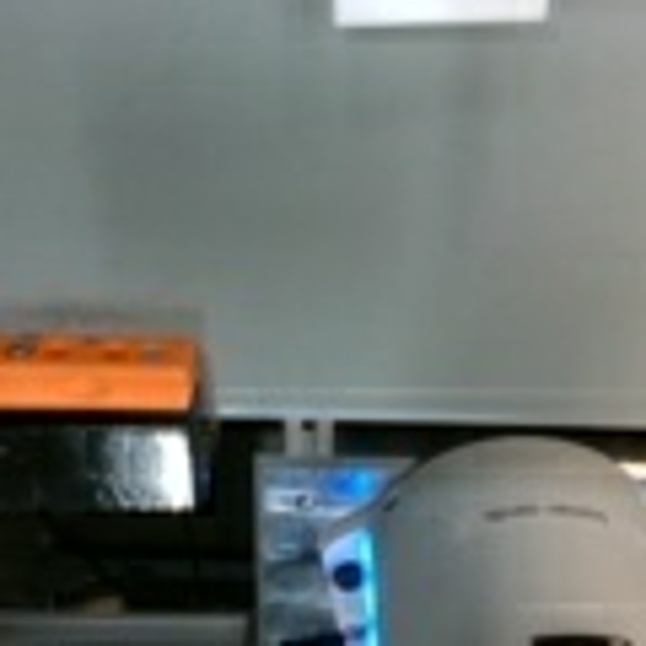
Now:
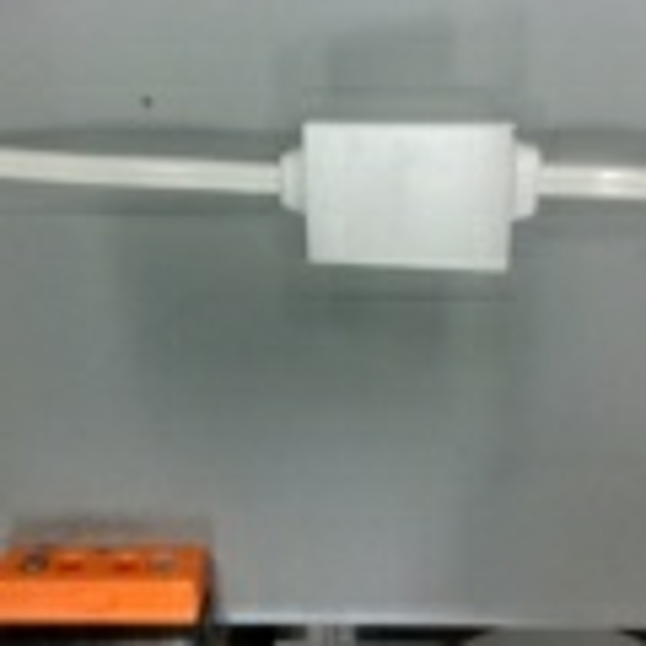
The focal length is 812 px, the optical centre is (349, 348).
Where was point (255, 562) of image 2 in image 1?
[246, 354]
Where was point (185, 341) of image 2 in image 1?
[171, 114]
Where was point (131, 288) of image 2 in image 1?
[110, 49]
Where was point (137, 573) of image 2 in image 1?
[128, 360]
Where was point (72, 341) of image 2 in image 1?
[47, 111]
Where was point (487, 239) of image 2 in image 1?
out of view
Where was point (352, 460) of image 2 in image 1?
[346, 249]
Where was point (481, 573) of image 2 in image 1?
[471, 365]
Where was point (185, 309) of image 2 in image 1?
[170, 76]
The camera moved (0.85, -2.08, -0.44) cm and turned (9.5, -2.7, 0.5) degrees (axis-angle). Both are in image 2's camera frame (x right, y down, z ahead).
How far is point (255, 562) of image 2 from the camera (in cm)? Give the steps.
Match in image 1: (246, 354)
Lens distortion: small
With the camera's turn undone = (246, 354) rotated by (-9.5, 2.7, -0.5) degrees = (284, 490)
Parallax in y = 490 - 562 = -72 px
Pixels from centre = 490 - 348 = 142 px
Depth = (focal length * move down - pixels from centre * move ahead) / parallax = (812 * (-2.08) - 142 * (-0.44)) / (-72) = (-1688.96 - (-62.48)) / (-72) = -1626.48 / (-72) = 22.6 cm
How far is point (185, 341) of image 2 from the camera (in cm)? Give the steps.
Match in image 1: (171, 114)
Lens distortion: small
With the camera's turn undone = (171, 114) rotated by (-9.5, 2.7, -0.5) degrees = (215, 257)
Parallax in y = 257 - 341 = -84 px
Pixels from centre = 257 - 348 = -91 px
Depth = (focal length * move down - pixels from centre * move ahead) / parallax = (812 * (-2.08) - (-91) * (-0.44)) / (-84) = (-1688.96 - 40.04) / (-84) = -1729 / (-84) = 20.6 cm
